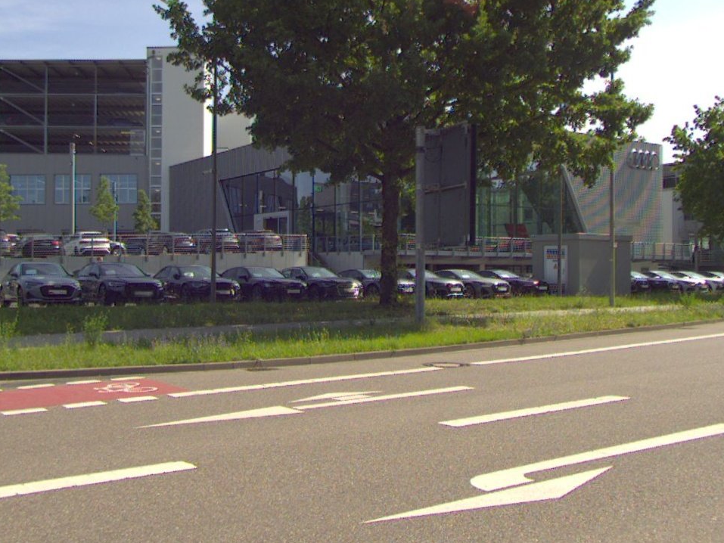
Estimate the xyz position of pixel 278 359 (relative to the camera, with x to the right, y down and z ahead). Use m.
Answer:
(-1.42, 1.44, 12.63)

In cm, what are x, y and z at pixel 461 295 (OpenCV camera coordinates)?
(340, 79, 2734)

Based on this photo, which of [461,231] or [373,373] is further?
[461,231]

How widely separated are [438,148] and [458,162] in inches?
36.3

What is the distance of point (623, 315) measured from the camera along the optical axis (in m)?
21.2

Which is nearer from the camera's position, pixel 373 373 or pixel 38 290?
pixel 373 373

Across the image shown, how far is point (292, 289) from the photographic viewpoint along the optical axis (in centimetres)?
2575

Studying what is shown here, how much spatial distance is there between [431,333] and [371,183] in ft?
31.6

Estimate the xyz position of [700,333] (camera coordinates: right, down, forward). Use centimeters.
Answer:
(739, 131, 1797)

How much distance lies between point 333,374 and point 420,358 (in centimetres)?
282

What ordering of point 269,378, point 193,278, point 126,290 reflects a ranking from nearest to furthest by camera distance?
1. point 269,378
2. point 126,290
3. point 193,278

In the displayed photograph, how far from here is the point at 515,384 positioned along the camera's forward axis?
9911 millimetres

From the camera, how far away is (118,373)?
34.9 feet

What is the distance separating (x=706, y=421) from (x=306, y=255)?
144ft

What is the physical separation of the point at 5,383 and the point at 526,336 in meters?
11.5

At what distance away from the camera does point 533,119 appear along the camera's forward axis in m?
23.0

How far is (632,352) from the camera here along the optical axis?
1386cm

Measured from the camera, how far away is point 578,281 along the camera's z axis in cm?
3452

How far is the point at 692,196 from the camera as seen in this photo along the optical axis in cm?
3867

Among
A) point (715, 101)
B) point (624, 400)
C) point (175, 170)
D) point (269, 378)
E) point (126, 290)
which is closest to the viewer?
point (624, 400)

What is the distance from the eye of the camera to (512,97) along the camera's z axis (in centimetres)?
2296

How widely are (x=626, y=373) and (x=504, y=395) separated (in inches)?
105

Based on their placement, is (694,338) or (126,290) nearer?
(694,338)
